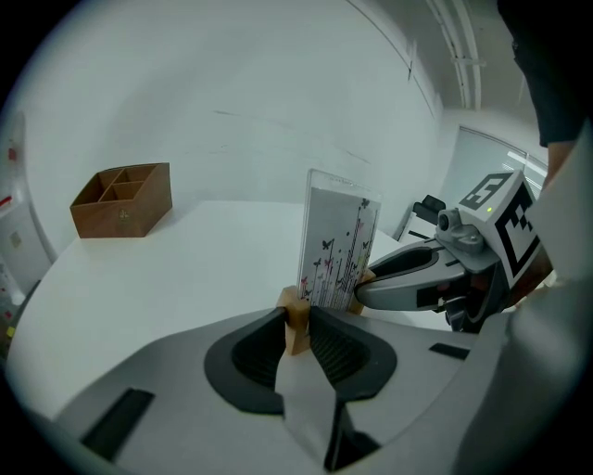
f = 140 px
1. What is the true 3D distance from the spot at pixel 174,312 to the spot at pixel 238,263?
Around 10.6 cm.
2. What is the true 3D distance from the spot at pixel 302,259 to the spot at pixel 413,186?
Around 210.1 cm.
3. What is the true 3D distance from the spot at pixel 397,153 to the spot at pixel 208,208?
Around 147.2 cm.
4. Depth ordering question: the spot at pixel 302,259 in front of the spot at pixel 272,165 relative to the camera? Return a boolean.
true
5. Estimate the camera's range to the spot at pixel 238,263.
I'd estimate 19.9 cm.
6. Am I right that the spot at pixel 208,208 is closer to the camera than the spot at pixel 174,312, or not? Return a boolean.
false
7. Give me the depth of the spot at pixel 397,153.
The spot at pixel 397,153 sits about 97.8 cm away.
